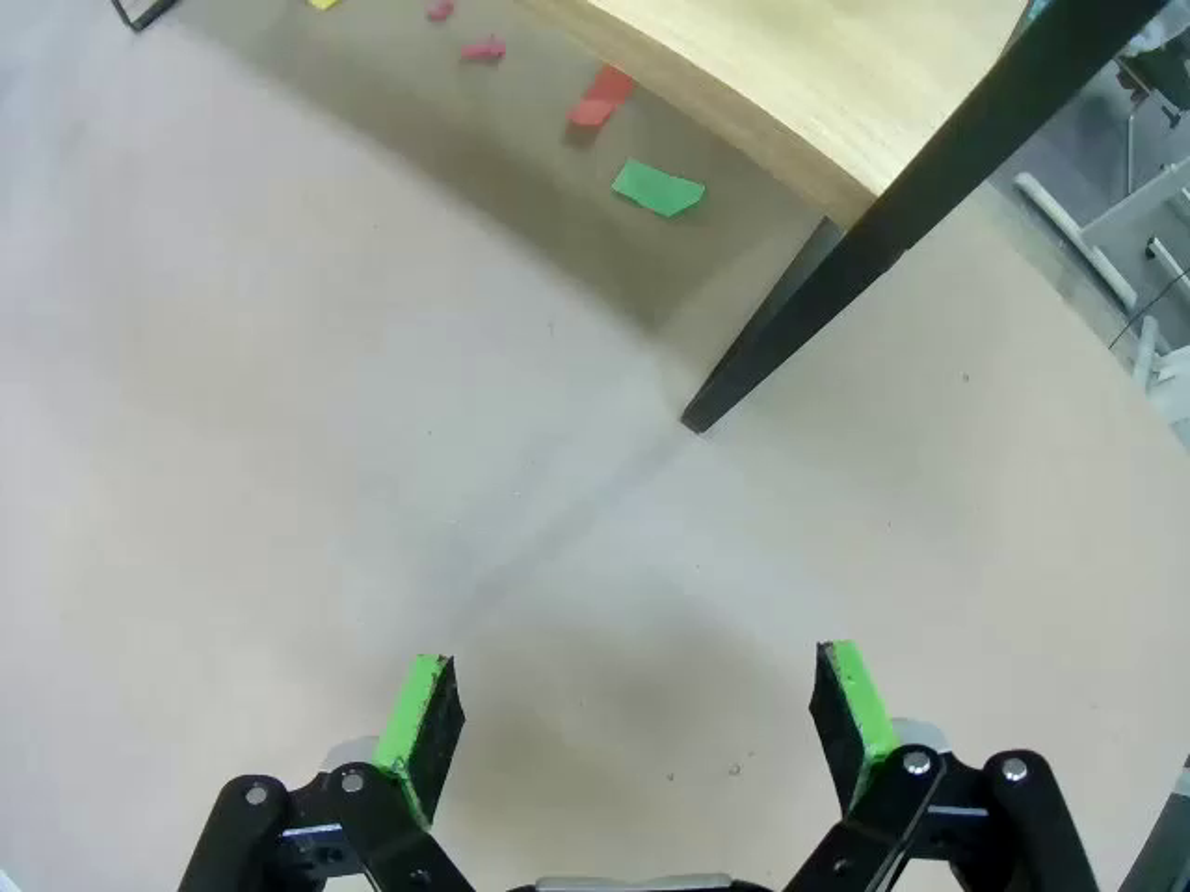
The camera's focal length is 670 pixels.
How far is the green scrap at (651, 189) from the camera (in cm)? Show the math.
Actual size ≈ 3.8 cm
Opposite edges: (615, 176), (696, 205)
Size in pixels = √((696 - 615)² + (205 - 176)²) = 86 px
Depth = focal length · actual size / size in pixels = 670 · 3.8 / 86 = 29.6 cm
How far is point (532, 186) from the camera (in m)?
0.279
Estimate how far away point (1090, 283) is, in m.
1.347
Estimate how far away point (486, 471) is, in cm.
25.7
